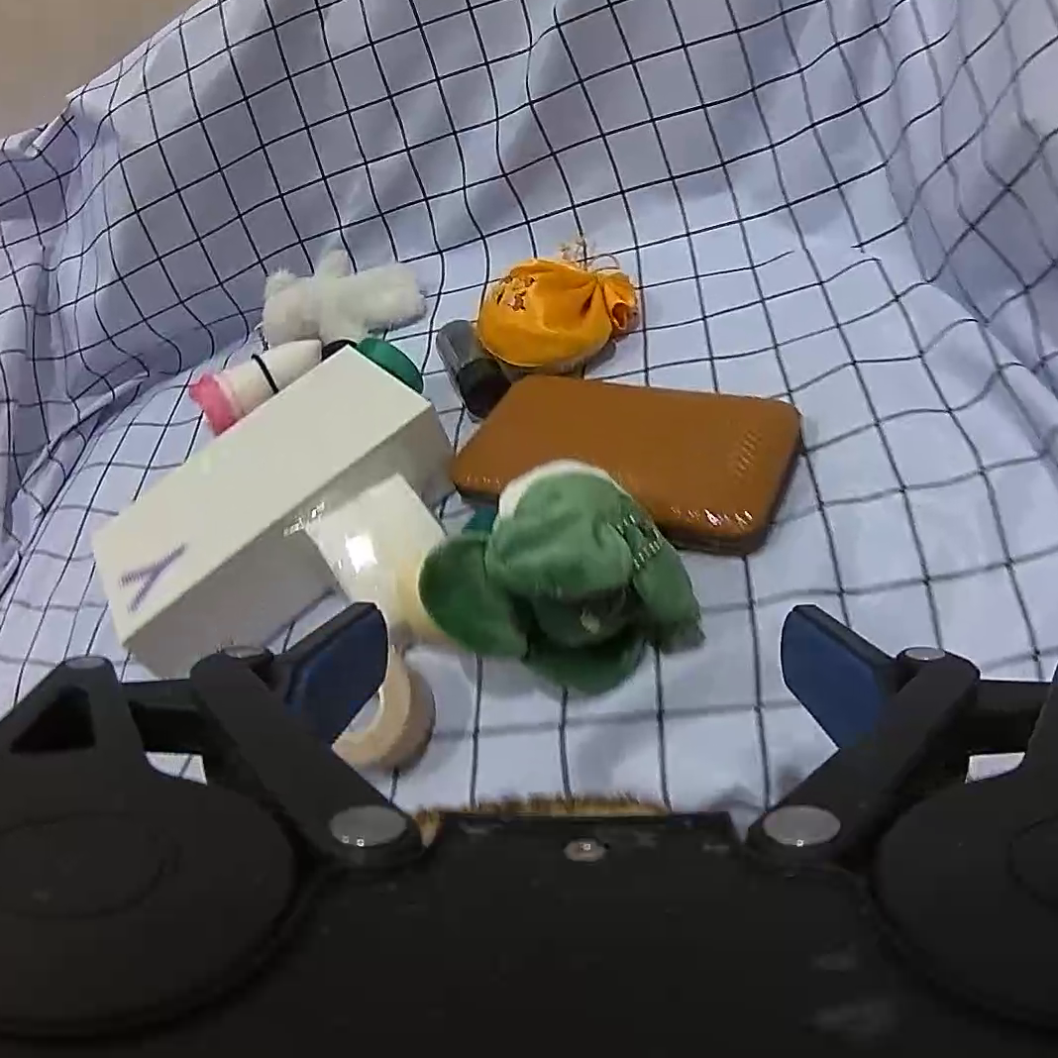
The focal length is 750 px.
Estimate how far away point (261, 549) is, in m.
0.284
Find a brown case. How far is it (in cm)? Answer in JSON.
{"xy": [705, 463], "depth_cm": 29.6}
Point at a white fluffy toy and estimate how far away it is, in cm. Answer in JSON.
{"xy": [331, 306], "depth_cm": 44.9}
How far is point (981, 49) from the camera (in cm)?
27.7
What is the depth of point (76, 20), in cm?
39.6
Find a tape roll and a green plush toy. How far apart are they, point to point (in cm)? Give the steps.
Tape roll: pixel (397, 735), depth: about 23.2 cm
Green plush toy: pixel (573, 579), depth: about 21.4 cm
Offset across the image: about 8.5 cm
Depth offset = 23.2 - 21.4 = 1.8 cm
Total distance = sqrt(offset across the image^2 + depth offset^2) = sqrt(8.5^2 + 1.8^2) = 8.7 cm
